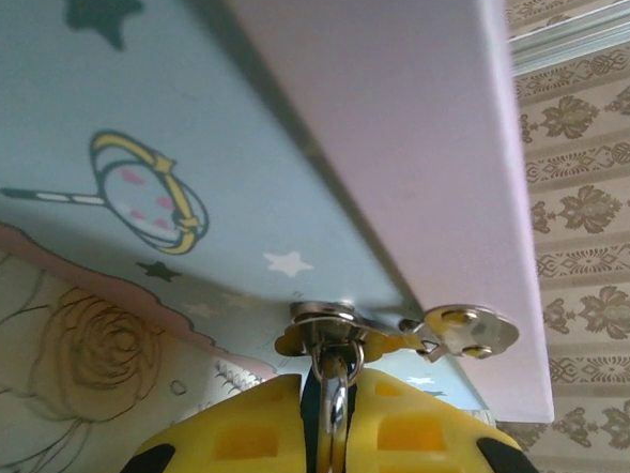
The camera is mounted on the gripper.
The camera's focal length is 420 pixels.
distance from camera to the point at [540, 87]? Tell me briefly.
Around 63.2 centimeters.
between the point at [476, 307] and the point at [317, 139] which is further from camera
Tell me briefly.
The point at [476, 307] is deeper.
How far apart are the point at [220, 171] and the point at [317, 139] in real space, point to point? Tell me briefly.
It's about 1.2 centimeters.
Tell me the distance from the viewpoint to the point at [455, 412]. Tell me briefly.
Maybe 7.1 centimeters.
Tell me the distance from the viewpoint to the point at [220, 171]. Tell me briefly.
Depth: 4.5 centimeters.
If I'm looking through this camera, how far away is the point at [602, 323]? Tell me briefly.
Somewhere near 53.5 centimeters.
